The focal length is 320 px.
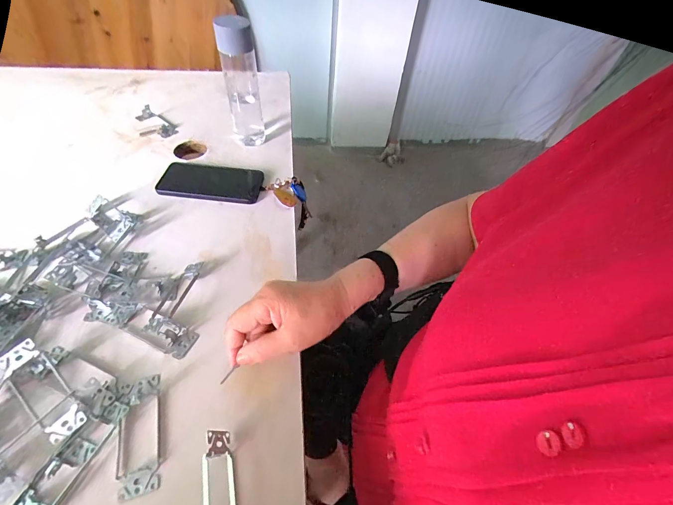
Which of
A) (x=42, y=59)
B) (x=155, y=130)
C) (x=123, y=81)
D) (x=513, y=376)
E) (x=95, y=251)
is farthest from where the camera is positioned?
(x=42, y=59)

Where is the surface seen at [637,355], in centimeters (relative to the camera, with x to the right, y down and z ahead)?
(14.6, 5.0, 15.4)

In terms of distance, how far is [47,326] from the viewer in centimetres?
36.9

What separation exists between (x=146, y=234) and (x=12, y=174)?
0.34 m

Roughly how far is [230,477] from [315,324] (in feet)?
0.53

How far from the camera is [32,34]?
1065mm

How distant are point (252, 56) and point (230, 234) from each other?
289 millimetres

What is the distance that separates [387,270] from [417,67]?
1.09 metres

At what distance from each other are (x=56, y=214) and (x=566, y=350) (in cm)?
67.1

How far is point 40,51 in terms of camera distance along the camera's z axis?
1.10m

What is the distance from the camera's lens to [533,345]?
0.19 meters

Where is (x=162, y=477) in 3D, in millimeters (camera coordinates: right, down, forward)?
(-162, 209, 294)

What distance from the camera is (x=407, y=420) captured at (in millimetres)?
275

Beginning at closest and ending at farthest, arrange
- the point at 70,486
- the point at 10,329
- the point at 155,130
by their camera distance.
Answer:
the point at 70,486 < the point at 10,329 < the point at 155,130

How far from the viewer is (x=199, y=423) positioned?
12.54 inches

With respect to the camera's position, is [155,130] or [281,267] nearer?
[281,267]

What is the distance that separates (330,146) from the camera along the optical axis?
1.65 metres

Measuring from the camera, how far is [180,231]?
473 millimetres

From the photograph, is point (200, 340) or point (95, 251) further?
point (95, 251)

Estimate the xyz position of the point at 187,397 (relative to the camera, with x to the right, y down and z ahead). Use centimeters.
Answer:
(-15.6, 15.2, 33.2)

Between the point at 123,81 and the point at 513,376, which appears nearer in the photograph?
the point at 513,376

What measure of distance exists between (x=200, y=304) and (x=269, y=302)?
0.14m

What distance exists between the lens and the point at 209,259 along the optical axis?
1.472ft
